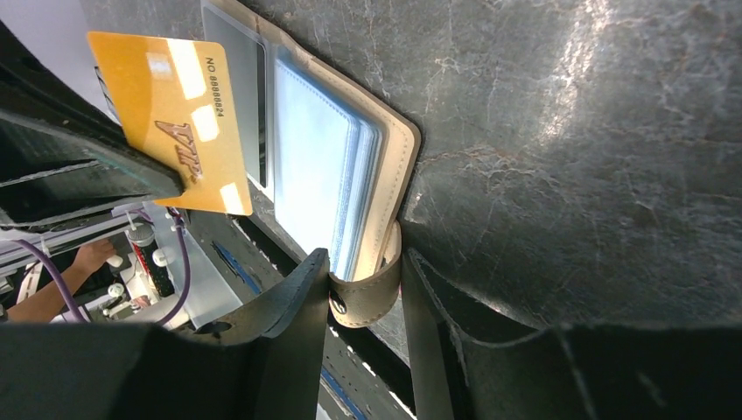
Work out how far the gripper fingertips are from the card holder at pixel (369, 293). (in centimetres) 1.7 cm
